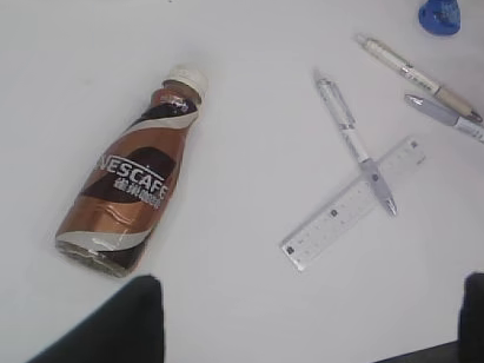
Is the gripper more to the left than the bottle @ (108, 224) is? No
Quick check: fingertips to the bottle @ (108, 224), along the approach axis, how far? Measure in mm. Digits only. 241
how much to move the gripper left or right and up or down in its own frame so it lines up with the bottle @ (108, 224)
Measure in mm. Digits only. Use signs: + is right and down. (-132, 103)
